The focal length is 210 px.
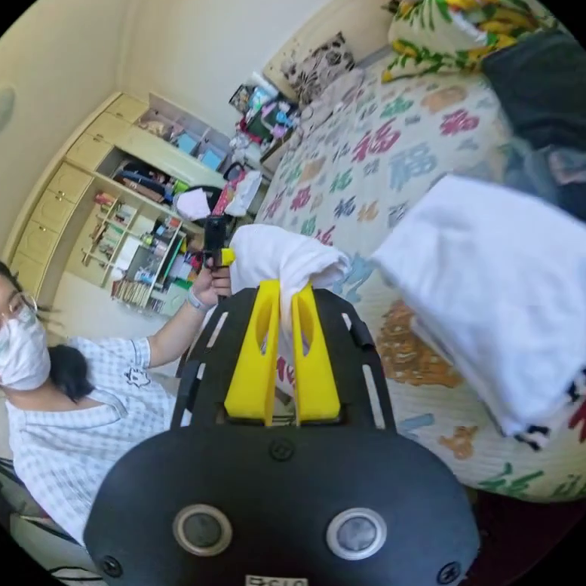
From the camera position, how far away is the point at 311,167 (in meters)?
0.98

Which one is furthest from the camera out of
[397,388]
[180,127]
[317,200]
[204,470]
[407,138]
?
[180,127]

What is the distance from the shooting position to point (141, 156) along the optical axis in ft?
6.29

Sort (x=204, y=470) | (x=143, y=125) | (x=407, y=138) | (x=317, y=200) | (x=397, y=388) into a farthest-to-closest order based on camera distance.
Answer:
(x=143, y=125)
(x=317, y=200)
(x=407, y=138)
(x=397, y=388)
(x=204, y=470)

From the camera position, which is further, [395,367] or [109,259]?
[109,259]

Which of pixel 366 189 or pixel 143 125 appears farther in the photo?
pixel 143 125

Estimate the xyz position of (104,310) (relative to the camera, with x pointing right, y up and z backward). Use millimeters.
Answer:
(-2537, -252, -2178)

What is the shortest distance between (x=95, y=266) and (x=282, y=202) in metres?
2.83

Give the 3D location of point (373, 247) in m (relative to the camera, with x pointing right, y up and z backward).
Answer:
(0.196, 0.109, -0.487)

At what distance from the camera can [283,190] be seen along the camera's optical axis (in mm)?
1160

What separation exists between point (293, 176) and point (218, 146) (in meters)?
2.31

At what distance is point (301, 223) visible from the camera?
2.675 feet

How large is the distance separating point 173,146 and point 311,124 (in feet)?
6.89

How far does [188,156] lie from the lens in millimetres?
2301

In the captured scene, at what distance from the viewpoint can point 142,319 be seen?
2.54m

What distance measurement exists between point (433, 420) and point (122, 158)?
3.70 meters

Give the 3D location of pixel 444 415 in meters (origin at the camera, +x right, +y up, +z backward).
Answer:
(0.232, -0.187, -0.245)

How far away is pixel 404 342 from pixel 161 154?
10.398 ft

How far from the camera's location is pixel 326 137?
1008mm

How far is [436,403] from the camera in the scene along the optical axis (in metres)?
0.27

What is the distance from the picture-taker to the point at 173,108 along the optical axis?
74.23 inches

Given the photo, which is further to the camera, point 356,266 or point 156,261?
point 156,261

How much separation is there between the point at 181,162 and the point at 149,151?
1.515 feet
